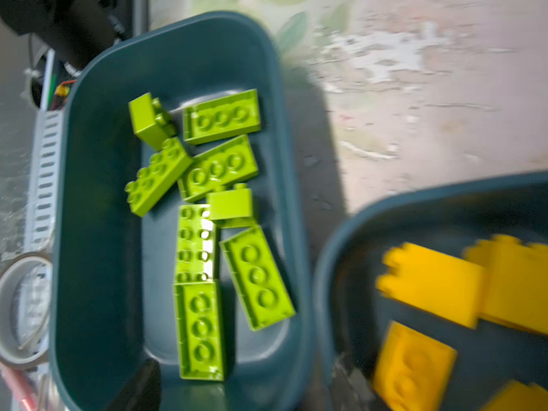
Prompt: To help someone find the yellow brick at (529,274), should I tell them to look left of the yellow lego at (415,360) in the image? Return JSON.
Response: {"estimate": "no"}

Prompt: During a left-to-right gripper sweep in the camera's view, is the yellow lego at (415,360) reached after or before the gripper's present spot? Return JSON.
Response: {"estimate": "after"}

